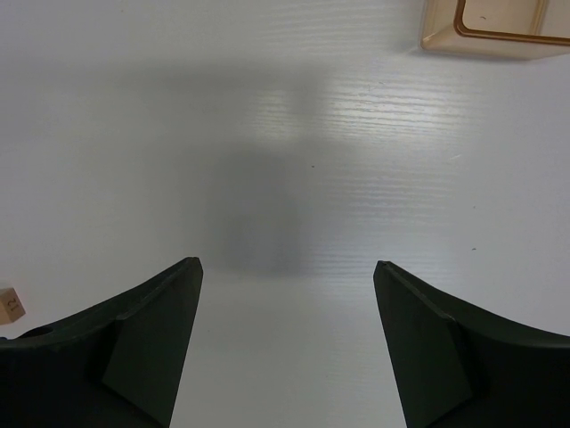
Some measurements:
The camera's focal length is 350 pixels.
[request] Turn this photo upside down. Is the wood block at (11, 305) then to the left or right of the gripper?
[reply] right
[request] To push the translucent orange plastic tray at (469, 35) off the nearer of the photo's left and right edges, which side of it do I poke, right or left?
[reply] left
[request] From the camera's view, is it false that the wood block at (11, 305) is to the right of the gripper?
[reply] yes
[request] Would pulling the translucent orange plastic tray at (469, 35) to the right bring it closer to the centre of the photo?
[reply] no
